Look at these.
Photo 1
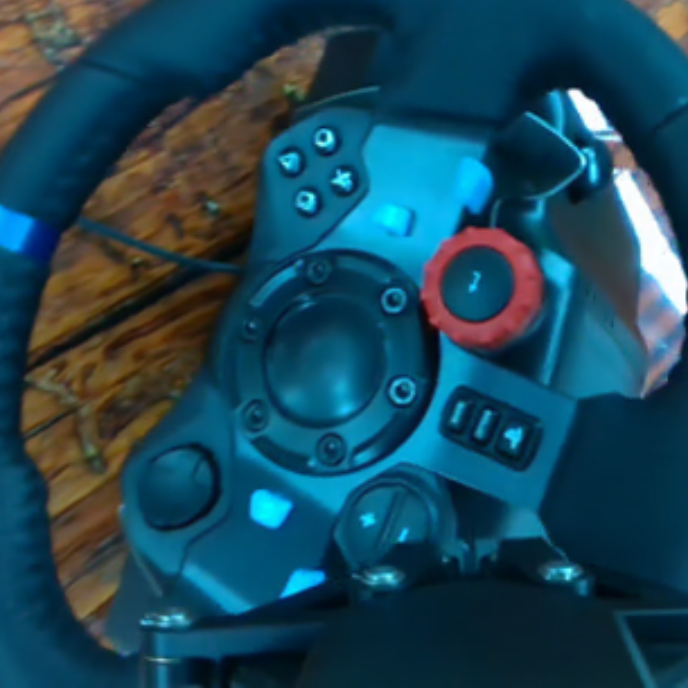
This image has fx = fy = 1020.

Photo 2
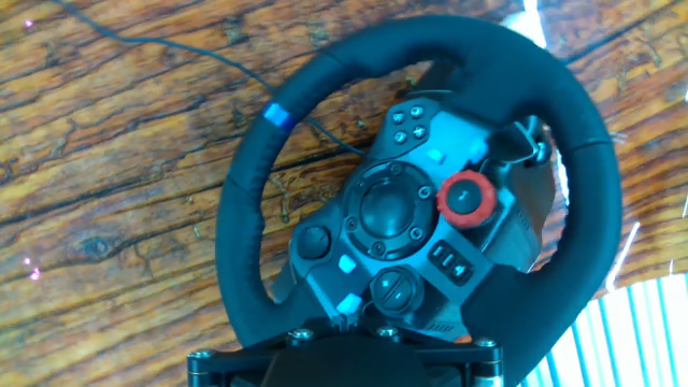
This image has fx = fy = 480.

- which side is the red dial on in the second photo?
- right
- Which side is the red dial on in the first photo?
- right
